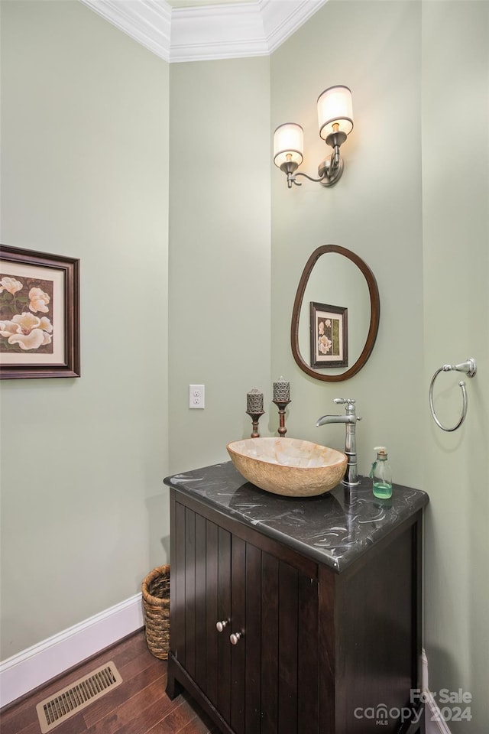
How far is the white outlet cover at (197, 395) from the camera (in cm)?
173.1
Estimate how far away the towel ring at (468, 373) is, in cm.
100.1
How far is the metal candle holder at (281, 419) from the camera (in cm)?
157.5
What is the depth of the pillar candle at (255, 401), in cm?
159.3
